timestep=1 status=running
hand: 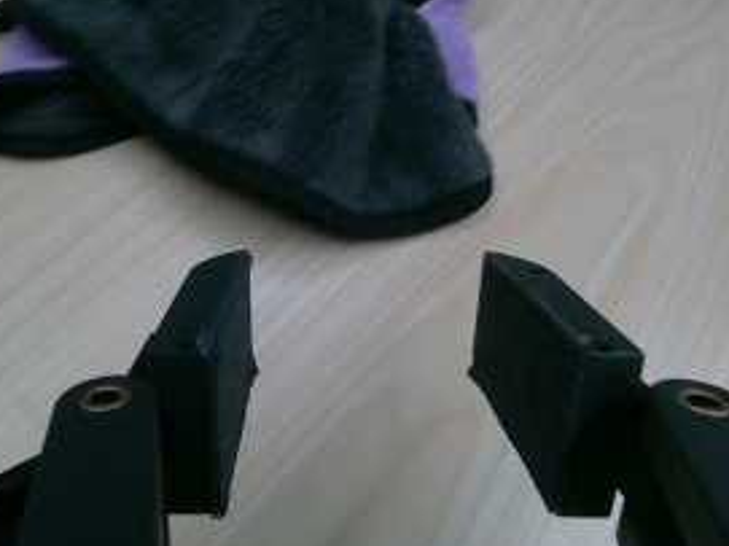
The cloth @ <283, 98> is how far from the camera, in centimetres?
19.9
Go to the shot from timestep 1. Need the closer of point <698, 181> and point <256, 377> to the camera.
point <256, 377>
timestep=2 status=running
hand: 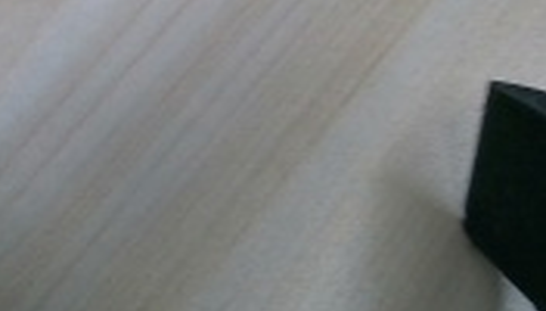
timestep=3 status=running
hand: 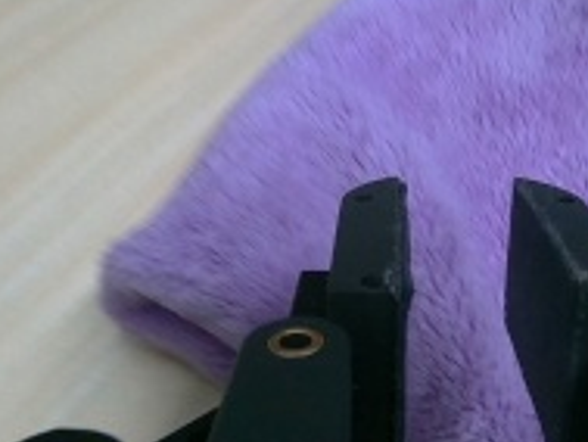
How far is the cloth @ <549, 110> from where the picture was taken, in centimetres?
19.3
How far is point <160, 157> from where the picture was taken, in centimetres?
19.8
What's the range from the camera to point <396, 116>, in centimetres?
18.2
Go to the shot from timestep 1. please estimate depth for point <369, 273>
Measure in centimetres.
19.3
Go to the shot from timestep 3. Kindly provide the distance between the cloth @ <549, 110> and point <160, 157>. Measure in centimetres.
11.4
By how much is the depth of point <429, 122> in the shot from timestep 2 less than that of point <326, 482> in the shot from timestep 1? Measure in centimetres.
3.4
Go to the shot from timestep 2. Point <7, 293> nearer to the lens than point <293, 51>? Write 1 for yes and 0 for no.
1
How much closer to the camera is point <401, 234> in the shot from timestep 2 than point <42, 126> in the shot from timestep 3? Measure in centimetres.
9.3
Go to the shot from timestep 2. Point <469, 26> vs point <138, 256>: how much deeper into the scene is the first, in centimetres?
2.6
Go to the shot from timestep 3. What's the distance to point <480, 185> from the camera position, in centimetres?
17.8
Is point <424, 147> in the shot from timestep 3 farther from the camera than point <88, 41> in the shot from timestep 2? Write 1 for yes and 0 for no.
1
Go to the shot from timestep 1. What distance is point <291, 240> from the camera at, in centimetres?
19.8
